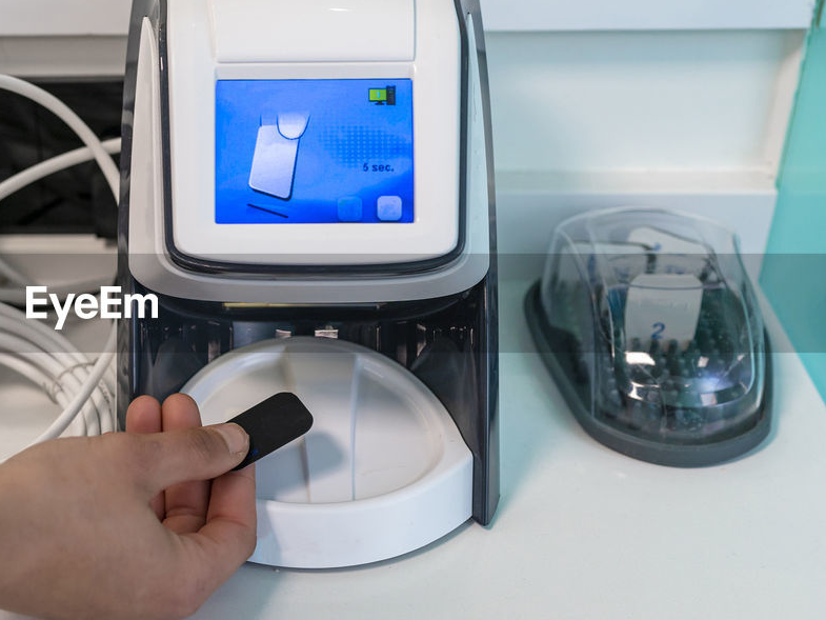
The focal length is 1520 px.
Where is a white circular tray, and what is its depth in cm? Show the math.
Location: (345, 454)
Endpoints: (227, 354), (442, 535)
Span in the image = sqrt((442 - 227)^2 + (535 - 354)^2) = 281 px
True span: about 11.8 cm
Depth = focal length * true span / span in the image = 1520 * 11.8 / 281 = 63.8 cm
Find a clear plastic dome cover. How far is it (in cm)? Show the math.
Location: (653, 335)
Endpoints: (581, 217), (729, 457)
Span in the image = sqrt((729 - 581)^2 + (457 - 217)^2) = 282 px
True span: about 12.8 cm
Depth = focal length * true span / span in the image = 1520 * 12.8 / 282 = 69.0 cm
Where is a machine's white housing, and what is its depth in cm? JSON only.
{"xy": [295, 265], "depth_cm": 57.9}
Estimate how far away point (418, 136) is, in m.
0.58
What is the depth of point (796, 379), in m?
0.73
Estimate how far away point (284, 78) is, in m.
0.59
